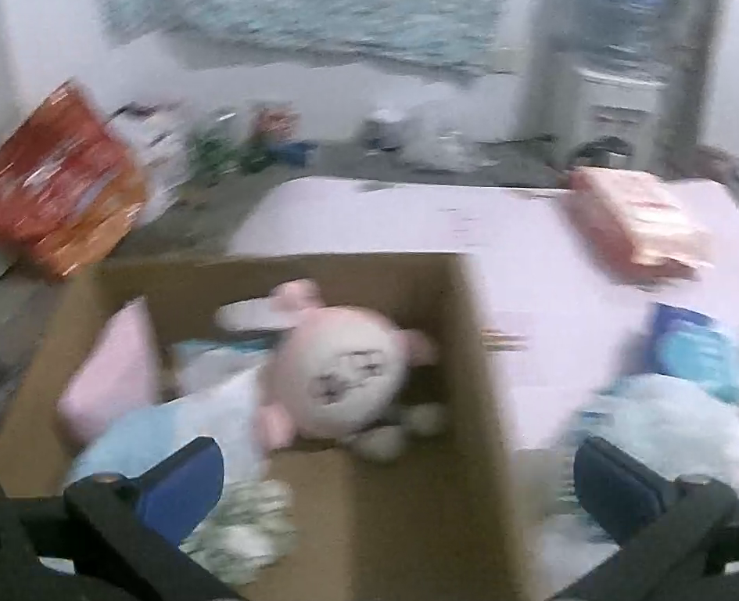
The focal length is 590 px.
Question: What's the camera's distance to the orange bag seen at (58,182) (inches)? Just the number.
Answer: 48.3

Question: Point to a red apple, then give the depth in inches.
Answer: not visible

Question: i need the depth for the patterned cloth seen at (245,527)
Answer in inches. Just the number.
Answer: 12.9

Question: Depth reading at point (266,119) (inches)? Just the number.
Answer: 68.4

